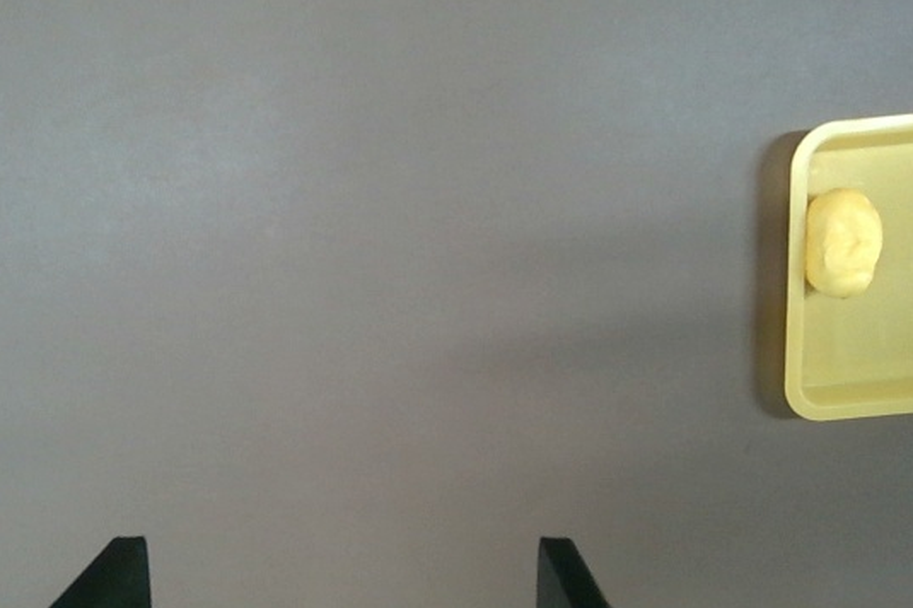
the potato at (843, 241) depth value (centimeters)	54
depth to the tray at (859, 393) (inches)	24
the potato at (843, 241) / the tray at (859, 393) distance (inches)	6
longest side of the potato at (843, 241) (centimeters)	9
